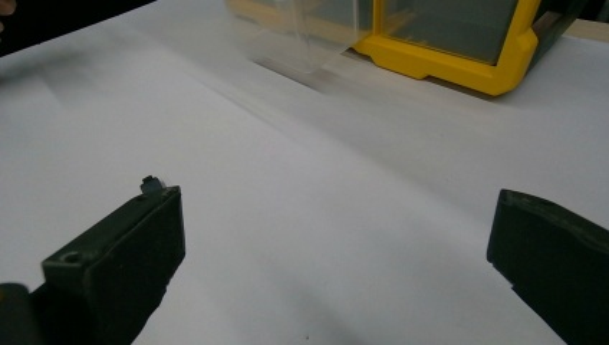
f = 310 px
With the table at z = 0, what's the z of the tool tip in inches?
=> 3.1
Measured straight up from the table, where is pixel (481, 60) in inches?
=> 1.0
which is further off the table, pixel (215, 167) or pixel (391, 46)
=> pixel (391, 46)
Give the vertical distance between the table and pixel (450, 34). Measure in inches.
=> 1.5
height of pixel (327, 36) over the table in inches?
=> 1.8
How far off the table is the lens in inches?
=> 6.7
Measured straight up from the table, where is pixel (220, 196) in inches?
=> 0.0
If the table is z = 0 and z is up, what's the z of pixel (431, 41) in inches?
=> 1.1
